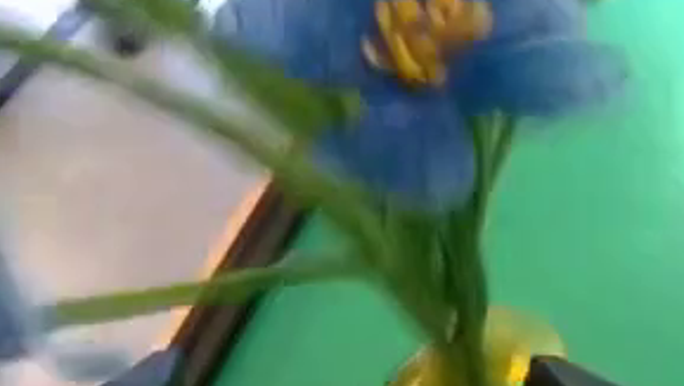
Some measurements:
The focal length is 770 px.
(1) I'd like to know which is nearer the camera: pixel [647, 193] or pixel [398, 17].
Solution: pixel [398, 17]
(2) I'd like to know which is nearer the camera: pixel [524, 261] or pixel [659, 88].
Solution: pixel [524, 261]
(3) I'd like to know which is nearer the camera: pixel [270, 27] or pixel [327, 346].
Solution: pixel [270, 27]
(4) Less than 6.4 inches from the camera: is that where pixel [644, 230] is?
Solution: no
